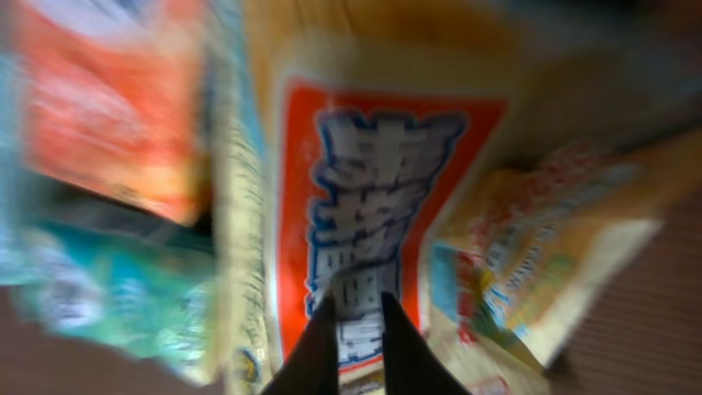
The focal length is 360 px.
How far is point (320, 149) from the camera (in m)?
0.083
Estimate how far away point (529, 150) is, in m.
0.104
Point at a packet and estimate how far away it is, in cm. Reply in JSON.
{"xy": [113, 53], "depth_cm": 8.5}
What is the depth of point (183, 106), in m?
0.092
